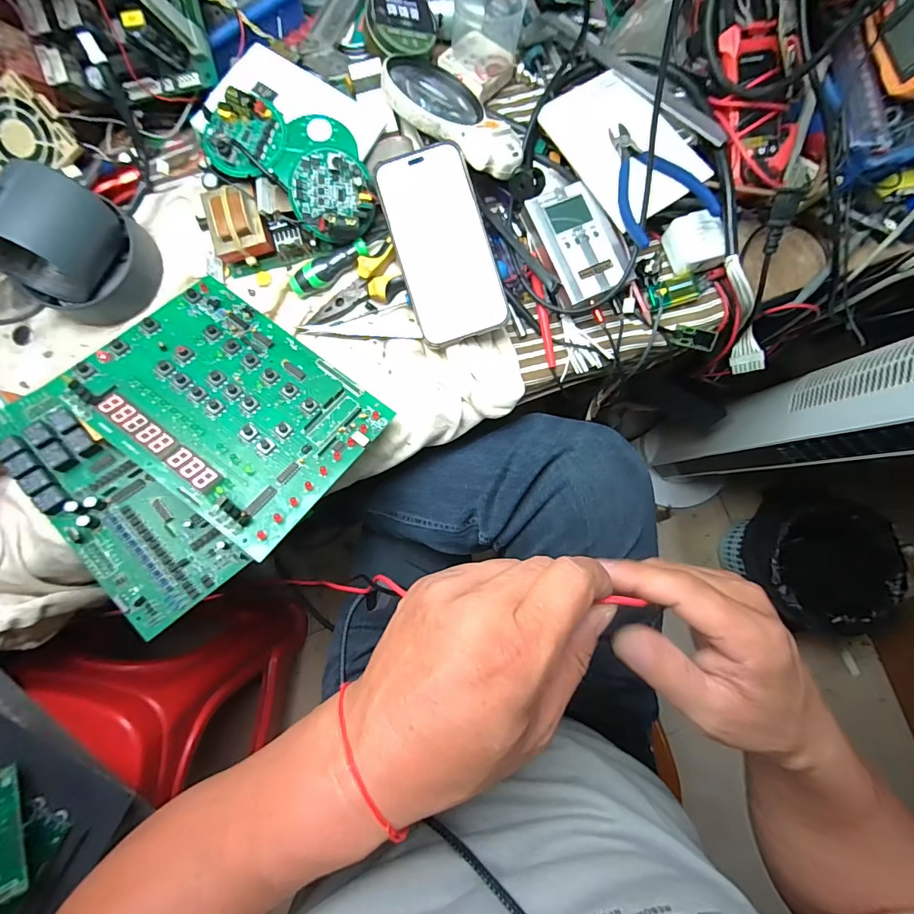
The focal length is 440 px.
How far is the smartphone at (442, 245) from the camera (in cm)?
38.0
